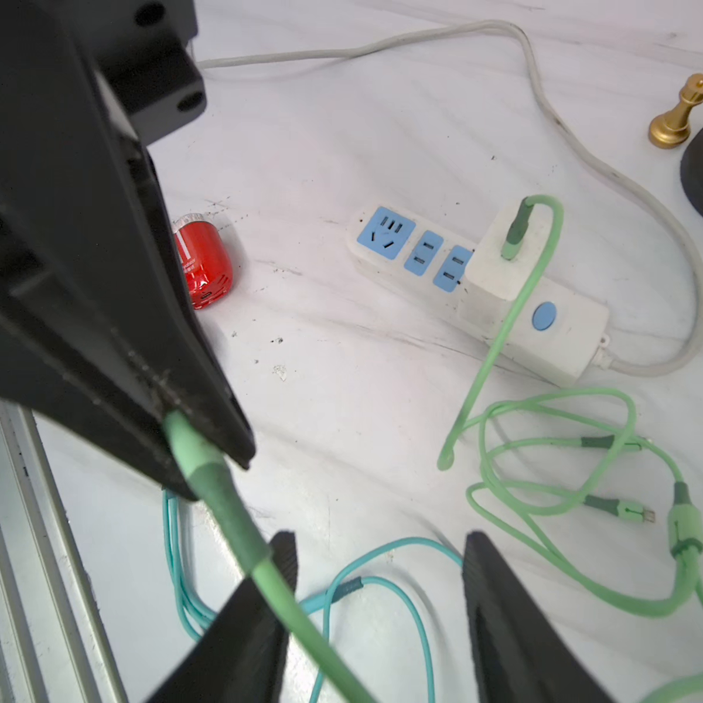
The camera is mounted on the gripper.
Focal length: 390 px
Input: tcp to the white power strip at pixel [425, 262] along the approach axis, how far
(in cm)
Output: about 21 cm
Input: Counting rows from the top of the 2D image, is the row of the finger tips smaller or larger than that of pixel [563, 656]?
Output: smaller
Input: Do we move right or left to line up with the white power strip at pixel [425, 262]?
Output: right
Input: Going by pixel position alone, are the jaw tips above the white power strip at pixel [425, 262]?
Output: no
